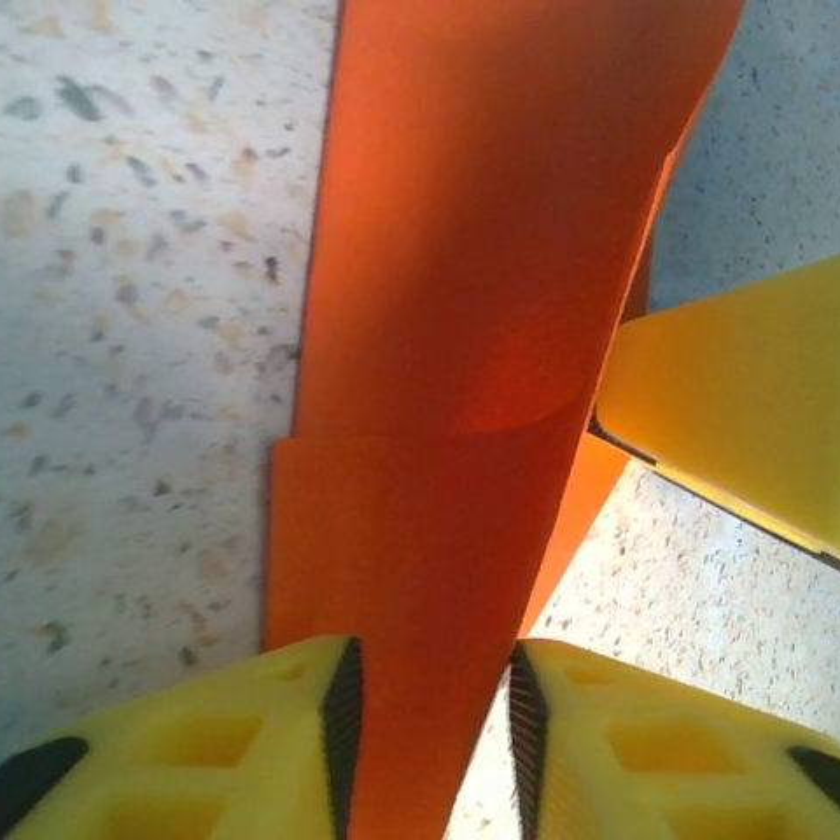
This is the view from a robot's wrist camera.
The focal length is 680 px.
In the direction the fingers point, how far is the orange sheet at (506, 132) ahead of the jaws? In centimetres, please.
5.2 centimetres
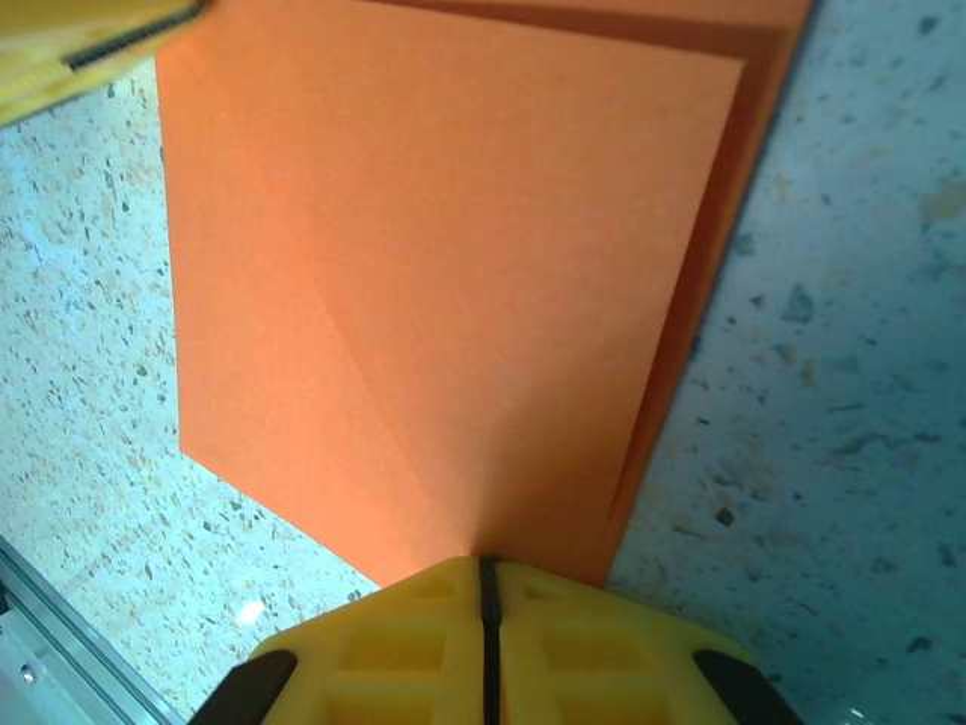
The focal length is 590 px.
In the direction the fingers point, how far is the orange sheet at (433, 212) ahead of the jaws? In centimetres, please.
0.8 centimetres
